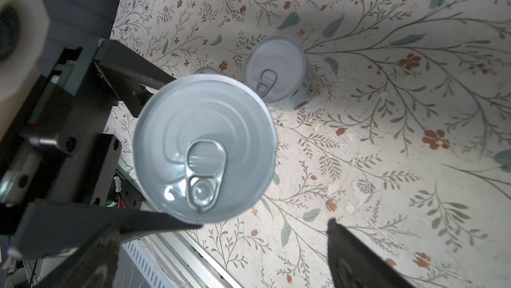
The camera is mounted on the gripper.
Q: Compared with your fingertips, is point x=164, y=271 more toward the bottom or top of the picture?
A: bottom
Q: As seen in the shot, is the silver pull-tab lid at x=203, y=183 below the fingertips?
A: no
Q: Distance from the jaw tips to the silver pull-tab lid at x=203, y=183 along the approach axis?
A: approx. 0.015 meters
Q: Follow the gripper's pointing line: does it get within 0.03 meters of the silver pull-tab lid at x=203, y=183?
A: yes
